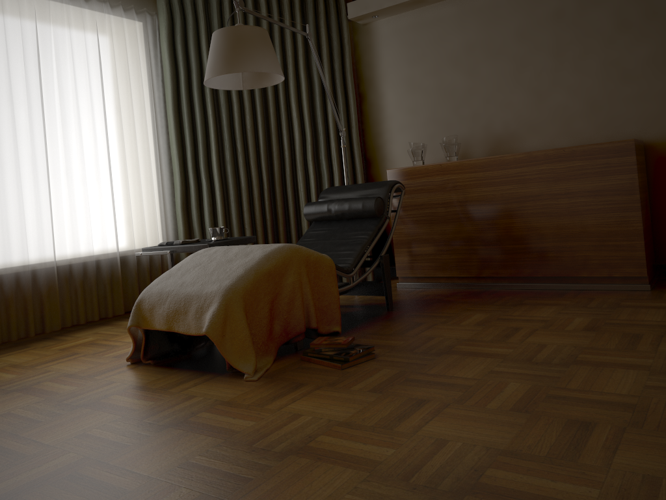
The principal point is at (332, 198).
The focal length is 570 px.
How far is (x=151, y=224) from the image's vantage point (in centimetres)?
435

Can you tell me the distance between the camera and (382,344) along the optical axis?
273 centimetres

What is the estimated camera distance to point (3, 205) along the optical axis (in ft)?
11.4

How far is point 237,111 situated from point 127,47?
0.94 meters

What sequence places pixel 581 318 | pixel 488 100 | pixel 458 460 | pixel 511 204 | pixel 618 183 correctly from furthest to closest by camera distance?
pixel 488 100, pixel 511 204, pixel 618 183, pixel 581 318, pixel 458 460

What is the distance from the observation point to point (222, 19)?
4623 mm

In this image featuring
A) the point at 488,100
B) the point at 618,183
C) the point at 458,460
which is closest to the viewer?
the point at 458,460

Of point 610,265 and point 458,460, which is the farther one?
point 610,265

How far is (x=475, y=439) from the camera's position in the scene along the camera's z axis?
1601 mm

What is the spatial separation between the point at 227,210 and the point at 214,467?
310 centimetres

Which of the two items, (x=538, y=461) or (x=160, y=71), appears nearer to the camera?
(x=538, y=461)

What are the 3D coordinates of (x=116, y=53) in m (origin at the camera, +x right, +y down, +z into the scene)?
(-1.60, -1.06, 4.23)

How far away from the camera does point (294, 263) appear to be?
278 cm

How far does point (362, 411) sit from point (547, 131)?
2859 millimetres

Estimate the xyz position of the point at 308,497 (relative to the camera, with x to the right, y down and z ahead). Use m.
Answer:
(-0.06, 0.71, 1.37)

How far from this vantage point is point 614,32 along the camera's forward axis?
380cm

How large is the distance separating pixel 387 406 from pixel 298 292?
0.93 m

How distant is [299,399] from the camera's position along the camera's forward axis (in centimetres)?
207

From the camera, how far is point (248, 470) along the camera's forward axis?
1545 millimetres

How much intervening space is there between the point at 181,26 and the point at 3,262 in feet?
7.08

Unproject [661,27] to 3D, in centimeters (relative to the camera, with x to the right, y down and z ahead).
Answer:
(209, -108, 364)

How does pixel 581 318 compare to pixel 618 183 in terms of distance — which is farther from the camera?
pixel 618 183

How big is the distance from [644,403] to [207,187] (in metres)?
3.42
